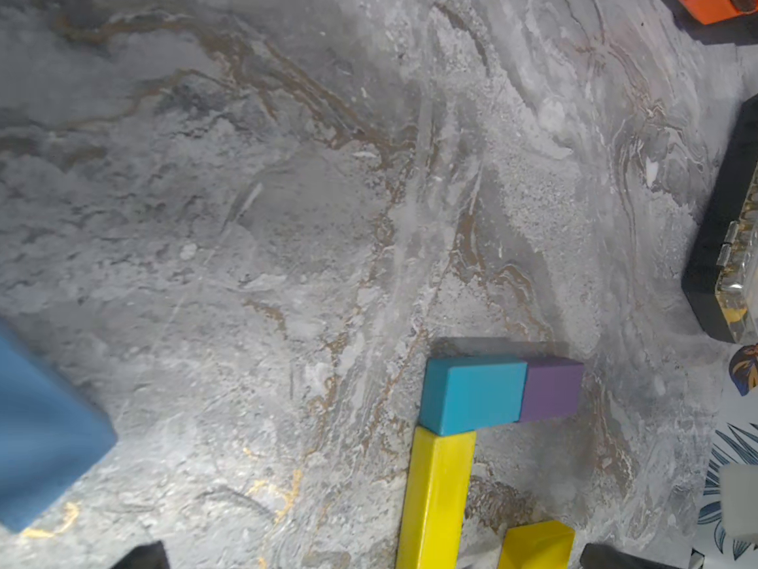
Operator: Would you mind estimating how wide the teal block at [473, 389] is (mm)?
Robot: I'd say 33mm.
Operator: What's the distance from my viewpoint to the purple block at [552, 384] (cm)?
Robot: Its depth is about 24.2cm.
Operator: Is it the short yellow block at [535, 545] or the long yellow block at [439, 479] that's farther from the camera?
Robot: The short yellow block is deeper.
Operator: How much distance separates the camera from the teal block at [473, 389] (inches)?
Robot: Close to 7.9in.
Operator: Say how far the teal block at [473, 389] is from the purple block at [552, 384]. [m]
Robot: It's about 0.068m.
